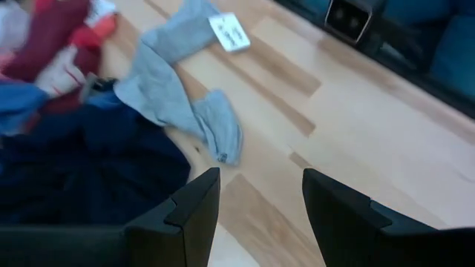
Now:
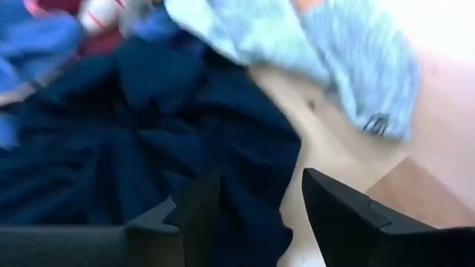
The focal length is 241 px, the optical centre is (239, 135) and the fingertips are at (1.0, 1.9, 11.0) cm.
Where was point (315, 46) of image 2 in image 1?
[198, 120]
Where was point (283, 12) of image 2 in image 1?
[182, 100]
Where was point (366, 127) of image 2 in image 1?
[218, 158]
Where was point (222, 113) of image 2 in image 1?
[148, 153]
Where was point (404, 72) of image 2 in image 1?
[234, 135]
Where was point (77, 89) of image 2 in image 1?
[55, 138]
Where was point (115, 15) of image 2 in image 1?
[71, 88]
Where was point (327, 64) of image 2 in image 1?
[203, 129]
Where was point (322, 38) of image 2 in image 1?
[201, 116]
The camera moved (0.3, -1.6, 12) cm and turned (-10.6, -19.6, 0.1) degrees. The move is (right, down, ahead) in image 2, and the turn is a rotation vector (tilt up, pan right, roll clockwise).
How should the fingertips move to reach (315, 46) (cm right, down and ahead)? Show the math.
In image 1: (198, 120)
Lens distortion: small
Without the rotation = (198, 120) rotated by (10.6, 19.6, -0.1) degrees = (281, 74)
Disparity in x = 281 - 315 = -34 px
Pixels from centre = 281 - 239 = 42 px
Depth = (focal length * move right - pixels from centre * move ahead) / disparity = (241 * 0.3 - 42 * 12) / (-34) = (72.3 - 504) / (-34) = -431.7 / (-34) = 12.7 cm
Right of the camera = (x - centre x) * depth / focal length = (315 - 239) * 12.7 / 241 = 4.0 cm
Down from the camera = (y - centre y) * depth / focal length = (46 - 135) * 12.7 / 241 = -4.7 cm
Offset = (right, down, depth) - fingertips = (4.0, -4.7, 12.7) - (1.0, 1.9, 11.0) = (3.0, -6.6, 1.7) cm
Would the fingertips close on that exact spot? no
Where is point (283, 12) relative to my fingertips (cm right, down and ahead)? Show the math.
In image 1: (182, 100)
Lens distortion: small
Without the rotation = (182, 100) rotated by (10.6, 19.6, -0.1) degrees = (265, 54)
Disparity in y = 54 - 12 = 42 px
Pixels from centre = 54 - 135 = -81 px
Depth = (focal length * move down - pixels from centre * move ahead) / disparity = (241 * (-1.6) - (-81) * 12) / 42 = (-385.6 - (-972)) / 42 = 586.4 / 42 = 14.0 cm
Right of the camera = (x - centre x) * depth / focal length = (283 - 239) * 14.0 / 241 = 2.6 cm
Down from the camera = (y - centre y) * depth / focal length = (12 - 135) * 14.0 / 241 = -7.1 cm
Offset = (right, down, depth) - fingertips = (2.6, -7.1, 14.0) - (1.0, 1.9, 11.0) = (1.6, -9.0, 3.0) cm
Would the fingertips close on that exact spot? no
